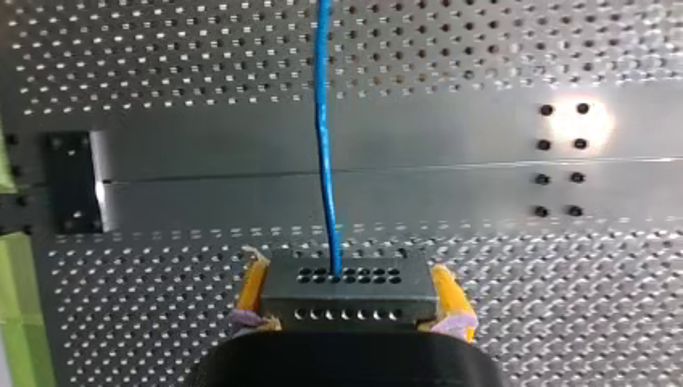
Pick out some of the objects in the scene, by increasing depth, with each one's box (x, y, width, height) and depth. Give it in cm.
black metal bracket: [43, 132, 60, 102]; 46.5 cm
green plastic strip: [0, 123, 16, 71]; 47.9 cm
green plastic strip: [0, 234, 56, 153]; 51.1 cm

